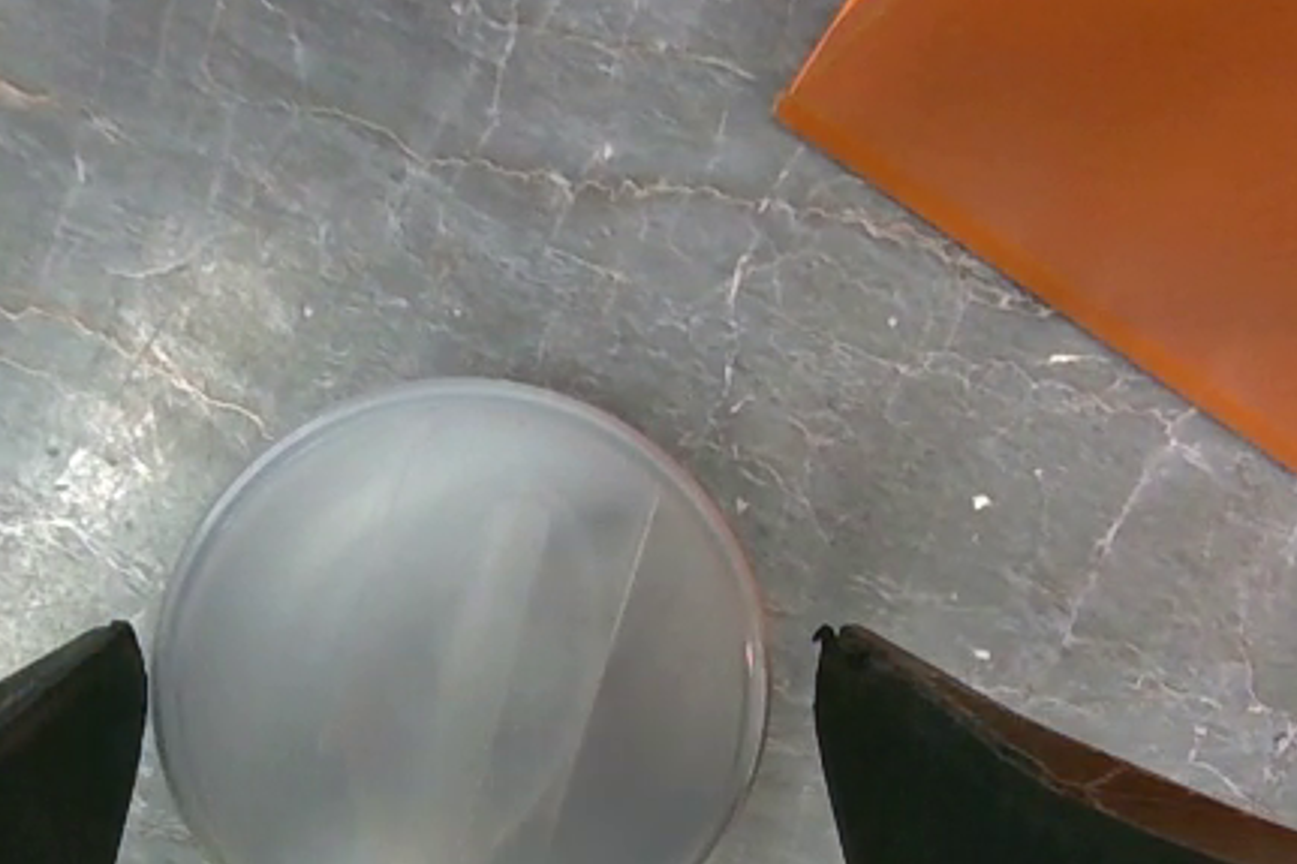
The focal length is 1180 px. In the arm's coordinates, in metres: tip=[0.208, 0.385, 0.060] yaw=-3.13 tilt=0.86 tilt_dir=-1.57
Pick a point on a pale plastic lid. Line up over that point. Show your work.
Pale plastic lid: at (461, 681)
Going straight down, the gripper lands at: (476, 669)
Error right in the picture ≈ -0.002 m
Error up in the picture ≈ 0.001 m
Picture right, in the arm's axes = (cos(yaw), sin(yaw)) = (cos(-3.13), sin(-3.13)) = (-1.000, -0.012)
Picture up, in the arm's axes = (-sin(yaw), cos(yaw)) = (0.012, -1.000)
Move = error right * picture right + error up * picture up = -0.002 * (-1.000, -0.012) + 0.001 * (0.012, -1.000) = (0.002, -0.001) m
Goal = tip + move = (0.208, 0.385) + (0.002, -0.001) = (0.210, 0.384) m
Distance to move = sqrt(0.002^2 + (-0.001)^2) = 0.002 m
Lined up before the move (within 0.02 m)? 0.002 < 0.02, so yes
